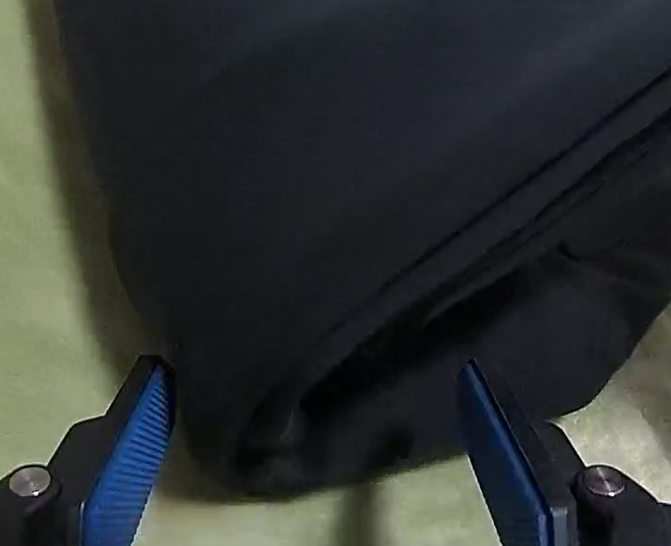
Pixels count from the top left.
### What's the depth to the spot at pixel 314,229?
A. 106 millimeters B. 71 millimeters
A

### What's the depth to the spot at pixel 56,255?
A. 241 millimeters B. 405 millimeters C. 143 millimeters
C

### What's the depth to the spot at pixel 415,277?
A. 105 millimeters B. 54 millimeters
A

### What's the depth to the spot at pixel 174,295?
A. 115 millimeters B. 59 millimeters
A

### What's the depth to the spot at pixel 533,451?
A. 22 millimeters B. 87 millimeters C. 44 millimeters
B

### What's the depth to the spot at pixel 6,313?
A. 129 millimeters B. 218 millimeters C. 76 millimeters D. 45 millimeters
A

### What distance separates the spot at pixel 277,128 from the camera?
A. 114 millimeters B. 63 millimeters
A

